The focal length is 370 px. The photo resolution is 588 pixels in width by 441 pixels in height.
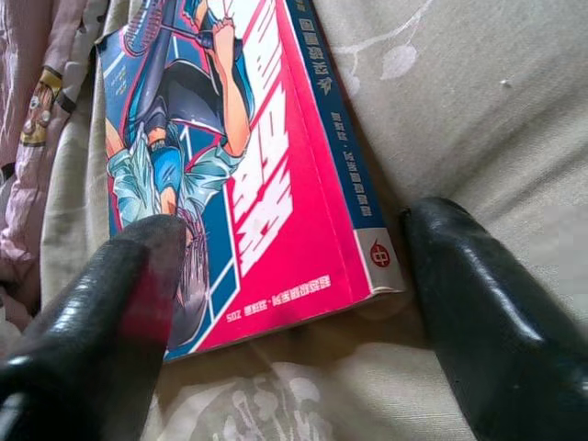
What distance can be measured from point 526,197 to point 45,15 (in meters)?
0.381

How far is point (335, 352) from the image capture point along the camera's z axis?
0.336 ft

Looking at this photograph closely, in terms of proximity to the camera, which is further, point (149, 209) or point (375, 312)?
point (149, 209)

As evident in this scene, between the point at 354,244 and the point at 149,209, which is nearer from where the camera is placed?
the point at 354,244

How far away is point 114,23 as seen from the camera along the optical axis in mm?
259

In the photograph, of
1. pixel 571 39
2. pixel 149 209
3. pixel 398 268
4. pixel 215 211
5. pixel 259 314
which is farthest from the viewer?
pixel 149 209

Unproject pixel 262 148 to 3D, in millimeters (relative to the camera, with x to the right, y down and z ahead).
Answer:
(-9, -23, 121)

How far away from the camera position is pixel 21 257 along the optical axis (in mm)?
321

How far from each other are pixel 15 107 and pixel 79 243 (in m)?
0.150

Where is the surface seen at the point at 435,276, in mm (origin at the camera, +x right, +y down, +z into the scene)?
(32, 13, 79)

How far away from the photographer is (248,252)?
0.122m

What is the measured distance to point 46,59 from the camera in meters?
0.308

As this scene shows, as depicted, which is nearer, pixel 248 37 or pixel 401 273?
pixel 401 273

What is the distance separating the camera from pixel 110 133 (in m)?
0.219

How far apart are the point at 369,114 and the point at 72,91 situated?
0.307 metres

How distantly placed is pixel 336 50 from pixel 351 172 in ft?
0.132

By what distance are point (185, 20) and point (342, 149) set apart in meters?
0.124

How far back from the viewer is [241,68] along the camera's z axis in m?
0.135

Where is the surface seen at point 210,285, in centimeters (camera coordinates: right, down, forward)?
(-3.0, 2.5, 13.7)

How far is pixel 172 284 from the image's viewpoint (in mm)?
90

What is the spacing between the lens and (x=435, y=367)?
82 millimetres

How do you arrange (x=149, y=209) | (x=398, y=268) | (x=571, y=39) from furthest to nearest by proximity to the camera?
(x=149, y=209) > (x=398, y=268) > (x=571, y=39)

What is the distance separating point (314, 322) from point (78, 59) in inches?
12.30
